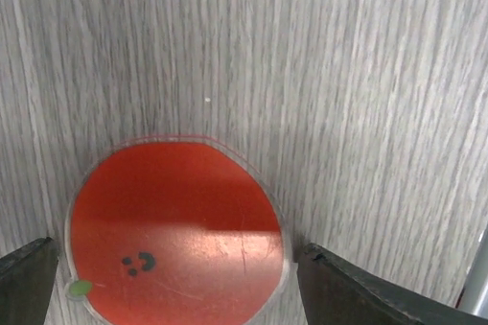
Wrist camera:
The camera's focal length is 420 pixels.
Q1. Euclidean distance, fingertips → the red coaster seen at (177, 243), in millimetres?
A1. 7

